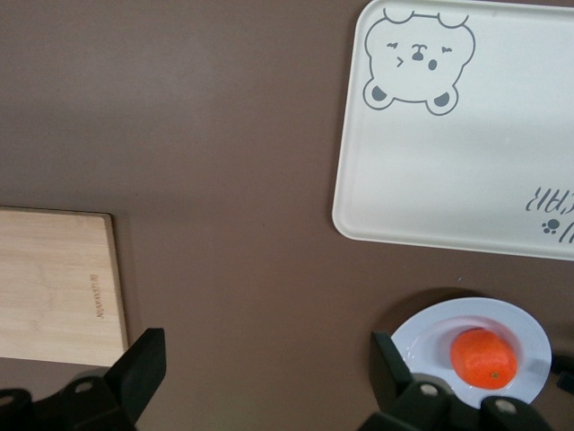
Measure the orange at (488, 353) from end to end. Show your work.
True span ≈ 7.1 cm
Opposite edges: (463, 379), (502, 339)
Span in the image = √((502 − 463)² + (379 − 339)²) = 56 px
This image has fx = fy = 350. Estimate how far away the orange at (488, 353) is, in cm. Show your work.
Depth = focal length × true span / span in the image = 350 × 7.1 / 56 = 44.4 cm
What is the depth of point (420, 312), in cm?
44.1
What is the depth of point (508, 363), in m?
0.429
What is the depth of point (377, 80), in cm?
38.1
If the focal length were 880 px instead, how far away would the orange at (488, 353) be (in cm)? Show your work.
Depth = focal length × true span / span in the image = 880 × 7.1 / 56 = 111.6 cm
